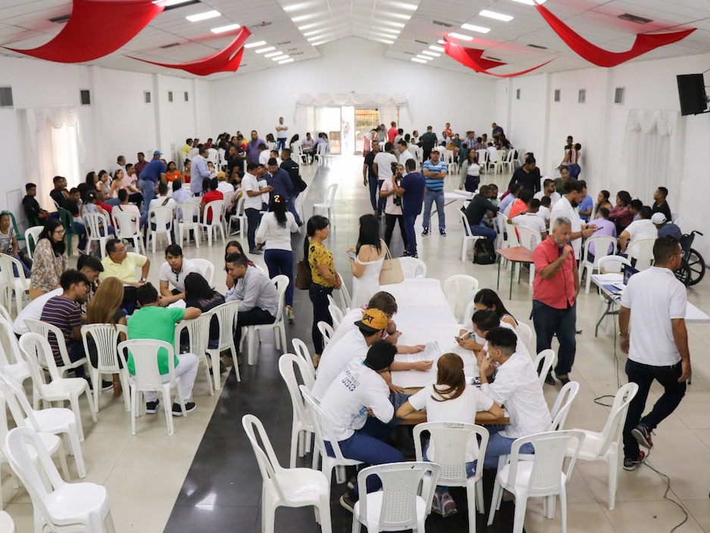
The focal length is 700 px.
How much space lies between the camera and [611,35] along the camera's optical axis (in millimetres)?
9570

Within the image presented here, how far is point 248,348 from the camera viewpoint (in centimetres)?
627

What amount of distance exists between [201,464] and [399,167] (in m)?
7.39

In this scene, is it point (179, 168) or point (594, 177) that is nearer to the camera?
point (594, 177)

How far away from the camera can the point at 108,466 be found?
450 centimetres

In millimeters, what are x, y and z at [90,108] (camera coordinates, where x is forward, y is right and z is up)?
(13907, -5261, 3137)

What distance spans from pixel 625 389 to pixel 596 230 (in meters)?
4.48

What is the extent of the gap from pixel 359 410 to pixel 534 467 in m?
0.93

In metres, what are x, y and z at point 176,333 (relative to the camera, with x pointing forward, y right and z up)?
(5.16, -1.32, -0.50)

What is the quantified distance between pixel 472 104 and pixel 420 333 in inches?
890

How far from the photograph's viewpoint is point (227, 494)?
13.8 ft

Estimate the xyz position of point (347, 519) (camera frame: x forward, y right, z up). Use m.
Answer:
(3.93, -0.04, -1.41)

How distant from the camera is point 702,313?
5.63 m

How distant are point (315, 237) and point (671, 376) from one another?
2922 millimetres

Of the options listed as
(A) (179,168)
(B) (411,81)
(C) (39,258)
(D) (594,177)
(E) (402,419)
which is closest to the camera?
(E) (402,419)

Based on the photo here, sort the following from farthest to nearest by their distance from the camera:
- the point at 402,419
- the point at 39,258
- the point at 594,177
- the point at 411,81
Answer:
the point at 411,81 > the point at 594,177 > the point at 39,258 > the point at 402,419

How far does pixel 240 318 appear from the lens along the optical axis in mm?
6058

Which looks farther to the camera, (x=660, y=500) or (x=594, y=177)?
(x=594, y=177)

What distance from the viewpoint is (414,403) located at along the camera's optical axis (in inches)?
147

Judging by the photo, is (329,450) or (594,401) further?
(594,401)

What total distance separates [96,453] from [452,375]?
2587 millimetres

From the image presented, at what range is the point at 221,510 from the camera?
13.2ft

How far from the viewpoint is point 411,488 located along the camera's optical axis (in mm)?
3208
